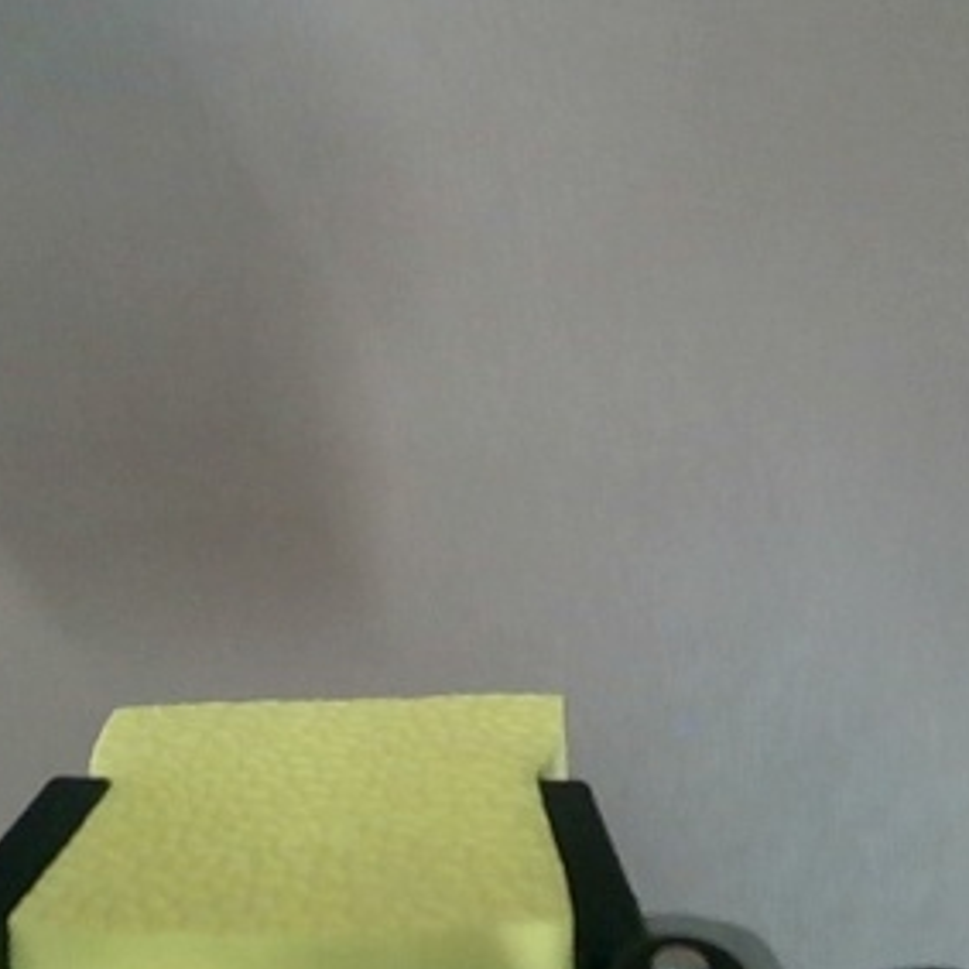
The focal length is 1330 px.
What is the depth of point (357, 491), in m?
0.27
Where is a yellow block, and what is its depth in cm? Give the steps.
Pixel: (292, 957)
Edges: (11, 946), (570, 946)
Apparent size = 570 - 11 = 559 px
Physical size ≈ 5.3 cm
Distance from the camera = focal length * physical size / apparent size = 1330 * 5.3 / 559 = 12.6 cm
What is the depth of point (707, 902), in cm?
28.5
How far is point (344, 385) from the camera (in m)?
0.27
